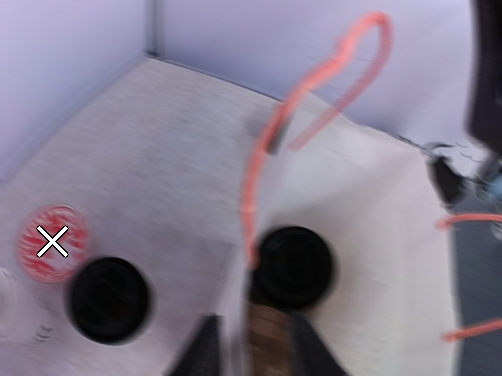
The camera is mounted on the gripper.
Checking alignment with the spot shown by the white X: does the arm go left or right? left
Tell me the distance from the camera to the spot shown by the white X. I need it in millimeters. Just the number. 329
